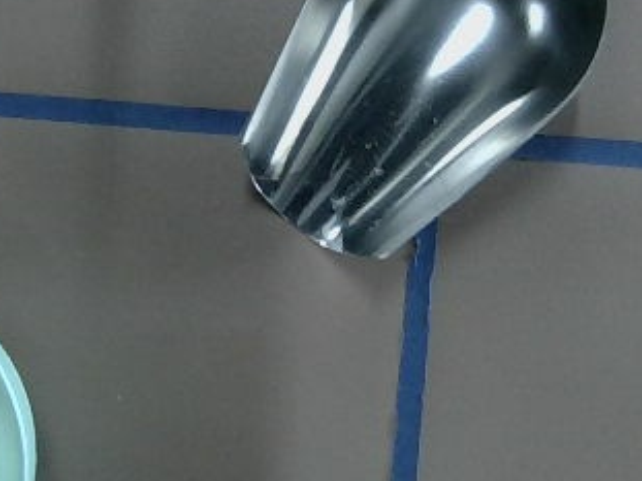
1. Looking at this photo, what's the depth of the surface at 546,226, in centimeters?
36.8 centimeters
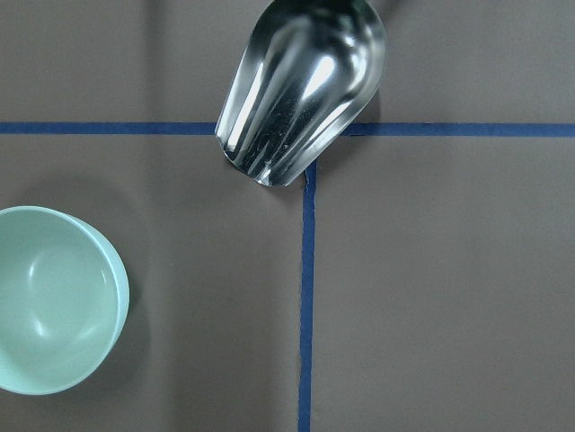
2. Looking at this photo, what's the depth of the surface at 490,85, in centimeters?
31.6 centimeters
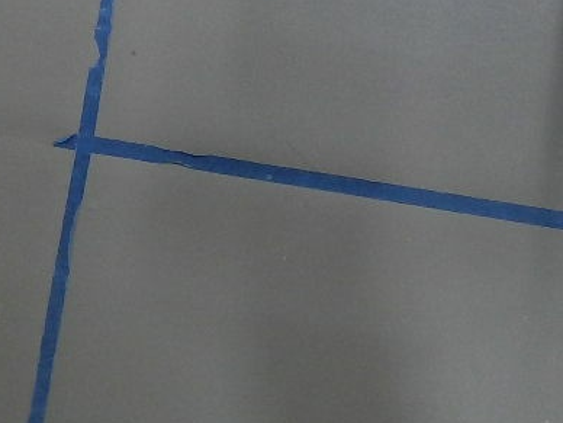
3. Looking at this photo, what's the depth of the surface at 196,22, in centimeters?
39.4 centimeters
